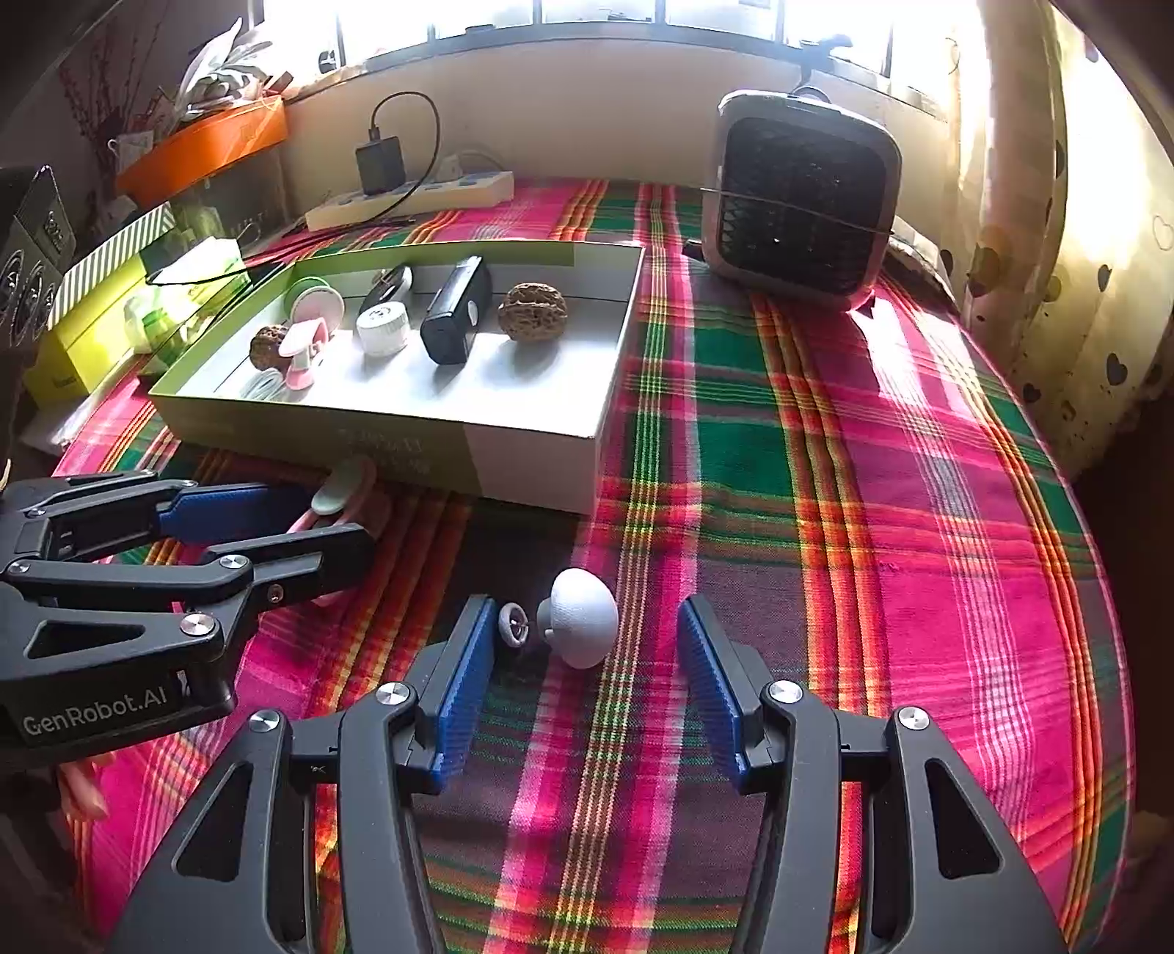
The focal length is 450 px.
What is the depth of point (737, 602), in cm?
12.7
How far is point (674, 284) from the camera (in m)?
0.25
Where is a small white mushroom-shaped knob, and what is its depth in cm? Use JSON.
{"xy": [580, 618], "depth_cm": 10.2}
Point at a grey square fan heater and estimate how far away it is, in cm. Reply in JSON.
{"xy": [800, 221], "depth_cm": 19.9}
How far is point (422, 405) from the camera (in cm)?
18.1
